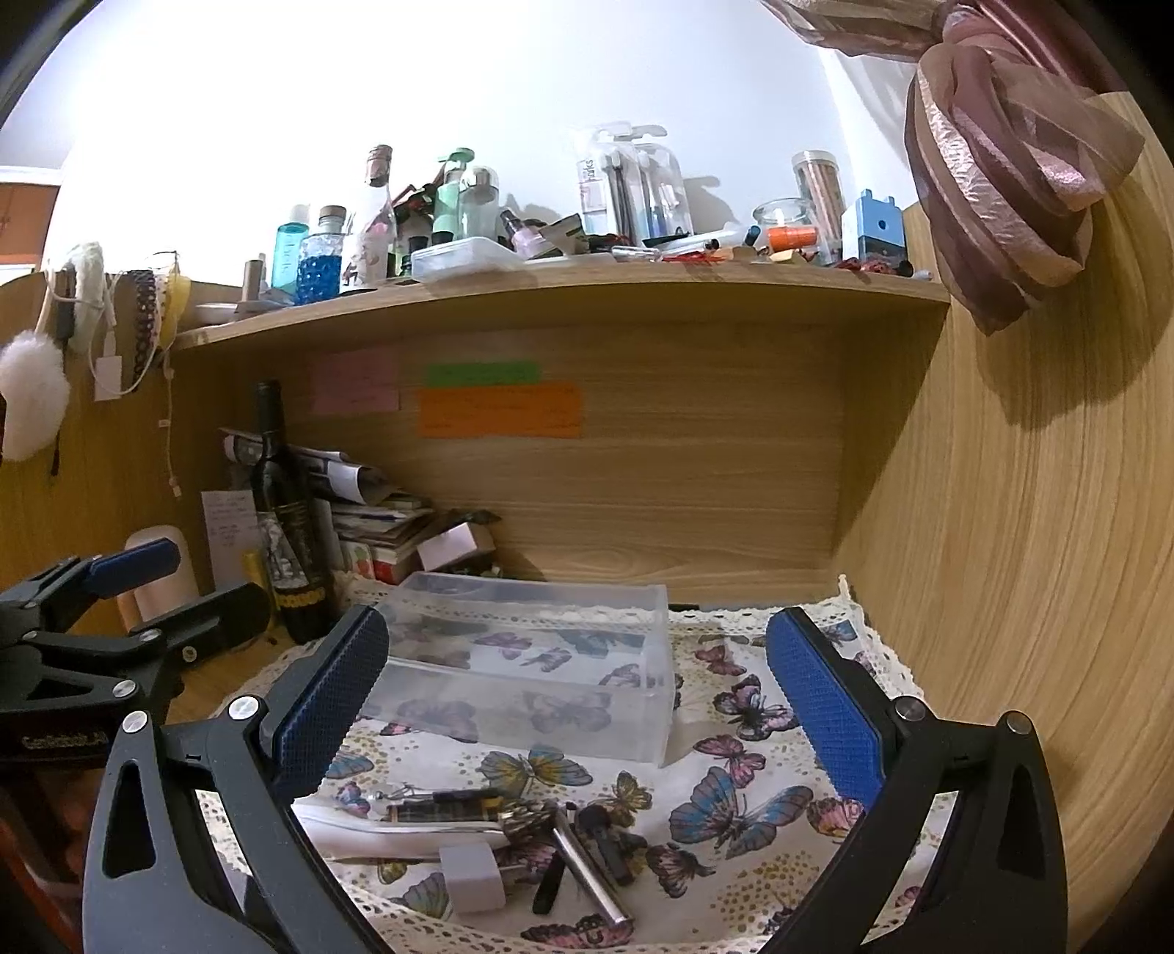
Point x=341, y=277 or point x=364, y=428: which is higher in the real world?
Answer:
Point x=341, y=277.
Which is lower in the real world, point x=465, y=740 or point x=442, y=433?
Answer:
Point x=465, y=740.
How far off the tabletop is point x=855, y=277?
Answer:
0.34m.
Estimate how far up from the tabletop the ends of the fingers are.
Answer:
0.20m.
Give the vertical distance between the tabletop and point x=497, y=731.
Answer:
0.02m.
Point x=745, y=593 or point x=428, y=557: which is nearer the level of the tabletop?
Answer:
Point x=745, y=593.
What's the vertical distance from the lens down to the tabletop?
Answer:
0.26m.
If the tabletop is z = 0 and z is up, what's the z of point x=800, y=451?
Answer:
0.18m.
